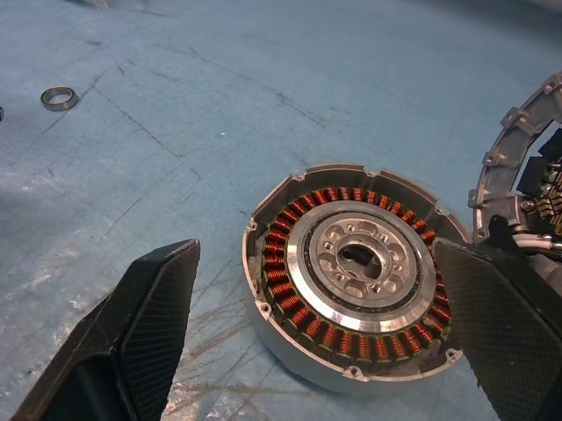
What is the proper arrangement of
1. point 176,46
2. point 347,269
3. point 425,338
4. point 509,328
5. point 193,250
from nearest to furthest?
point 509,328 < point 193,250 < point 425,338 < point 347,269 < point 176,46

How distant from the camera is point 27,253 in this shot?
0.15 metres

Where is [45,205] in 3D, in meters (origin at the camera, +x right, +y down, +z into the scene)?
(-0.116, -0.004, 0.171)

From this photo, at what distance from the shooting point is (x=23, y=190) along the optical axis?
6.88 inches

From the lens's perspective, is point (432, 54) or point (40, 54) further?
point (432, 54)

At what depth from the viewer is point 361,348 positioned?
120 millimetres

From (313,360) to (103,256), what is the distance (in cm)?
10.5

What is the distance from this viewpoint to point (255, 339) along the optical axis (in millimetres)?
142

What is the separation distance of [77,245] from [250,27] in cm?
24.2

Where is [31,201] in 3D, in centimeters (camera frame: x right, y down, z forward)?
(-12.4, -0.6, 17.2)

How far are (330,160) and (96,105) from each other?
15.5 centimetres

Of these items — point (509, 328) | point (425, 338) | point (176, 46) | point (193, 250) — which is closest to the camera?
point (509, 328)

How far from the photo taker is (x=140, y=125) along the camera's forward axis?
21.4 centimetres

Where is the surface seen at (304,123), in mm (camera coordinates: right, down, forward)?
(18, -60, 231)

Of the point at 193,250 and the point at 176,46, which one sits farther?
the point at 176,46

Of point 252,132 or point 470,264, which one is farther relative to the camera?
point 252,132

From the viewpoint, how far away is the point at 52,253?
156 millimetres

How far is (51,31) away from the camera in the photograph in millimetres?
270

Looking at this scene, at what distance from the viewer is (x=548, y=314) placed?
6.1 centimetres

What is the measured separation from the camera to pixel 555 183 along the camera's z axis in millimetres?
124

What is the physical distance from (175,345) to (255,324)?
6.2 cm

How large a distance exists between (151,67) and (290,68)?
105 mm

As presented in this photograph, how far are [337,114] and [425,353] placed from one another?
16.6 cm
